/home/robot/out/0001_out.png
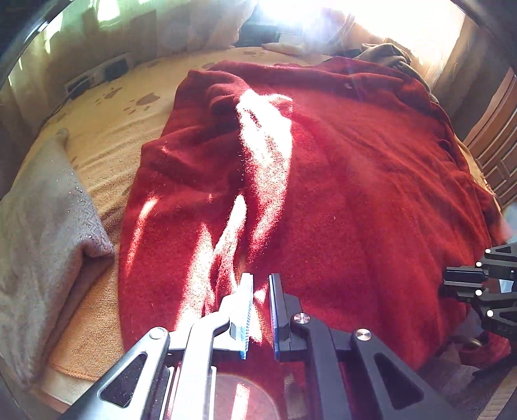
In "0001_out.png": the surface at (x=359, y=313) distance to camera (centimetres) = 11.7
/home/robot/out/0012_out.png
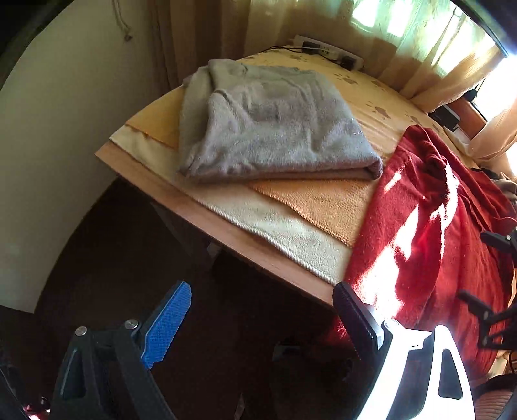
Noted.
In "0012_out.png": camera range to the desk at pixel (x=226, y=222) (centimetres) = 17.9
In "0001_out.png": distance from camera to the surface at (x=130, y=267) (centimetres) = 11.9
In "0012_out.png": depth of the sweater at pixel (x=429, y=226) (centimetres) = 17.7
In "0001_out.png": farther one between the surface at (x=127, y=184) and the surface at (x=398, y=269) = surface at (x=127, y=184)
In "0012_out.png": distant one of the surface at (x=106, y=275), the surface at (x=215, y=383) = surface at (x=106, y=275)
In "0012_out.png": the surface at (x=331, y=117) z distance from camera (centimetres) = 21.1
